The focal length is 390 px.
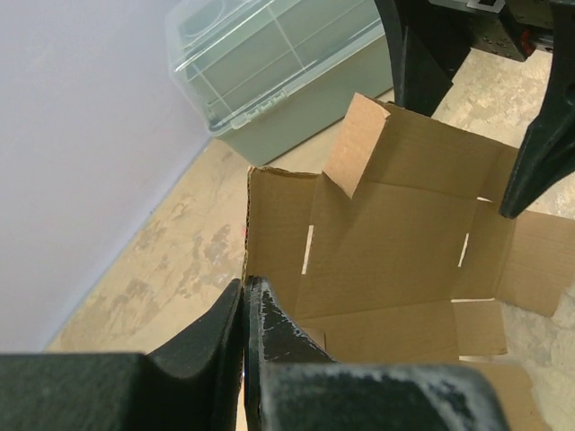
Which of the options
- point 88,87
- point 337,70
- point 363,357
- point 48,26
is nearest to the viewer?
point 363,357

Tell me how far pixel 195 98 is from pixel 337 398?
0.51 m

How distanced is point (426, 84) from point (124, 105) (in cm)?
54.6

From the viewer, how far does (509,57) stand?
23.7 centimetres

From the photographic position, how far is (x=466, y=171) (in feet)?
0.85

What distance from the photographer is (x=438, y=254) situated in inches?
10.85

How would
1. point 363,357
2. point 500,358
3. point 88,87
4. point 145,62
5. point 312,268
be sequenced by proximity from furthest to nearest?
point 145,62 → point 88,87 → point 500,358 → point 363,357 → point 312,268

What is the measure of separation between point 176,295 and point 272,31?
0.39 meters

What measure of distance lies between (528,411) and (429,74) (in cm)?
26.1

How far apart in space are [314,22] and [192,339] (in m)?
0.46

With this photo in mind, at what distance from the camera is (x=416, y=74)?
243 mm

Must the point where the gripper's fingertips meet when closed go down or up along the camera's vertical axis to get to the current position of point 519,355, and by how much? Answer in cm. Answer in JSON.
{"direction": "down", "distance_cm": 9.6}

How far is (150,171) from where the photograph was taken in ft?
2.34

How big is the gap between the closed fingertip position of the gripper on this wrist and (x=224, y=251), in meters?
0.43

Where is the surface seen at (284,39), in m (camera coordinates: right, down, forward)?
(-0.004, -0.213, 0.467)

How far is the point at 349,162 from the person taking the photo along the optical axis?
198mm

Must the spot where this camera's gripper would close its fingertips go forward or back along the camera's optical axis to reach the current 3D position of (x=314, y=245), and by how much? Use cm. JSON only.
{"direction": "forward", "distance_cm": 4.6}

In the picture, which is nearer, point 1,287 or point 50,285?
point 1,287

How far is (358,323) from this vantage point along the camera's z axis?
228 millimetres

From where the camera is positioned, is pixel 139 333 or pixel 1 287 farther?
pixel 1 287

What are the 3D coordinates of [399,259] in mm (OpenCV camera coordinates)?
(70, 27, 244)

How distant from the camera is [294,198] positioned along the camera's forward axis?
0.593 ft

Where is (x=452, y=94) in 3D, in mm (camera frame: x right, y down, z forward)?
(216, -159, 515)

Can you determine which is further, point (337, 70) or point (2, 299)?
point (2, 299)

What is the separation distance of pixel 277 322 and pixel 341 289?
12.0 centimetres

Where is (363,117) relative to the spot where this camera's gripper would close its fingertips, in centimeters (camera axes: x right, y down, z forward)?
(5.1, -7.4, 4.5)

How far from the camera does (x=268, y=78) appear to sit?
1.635 feet
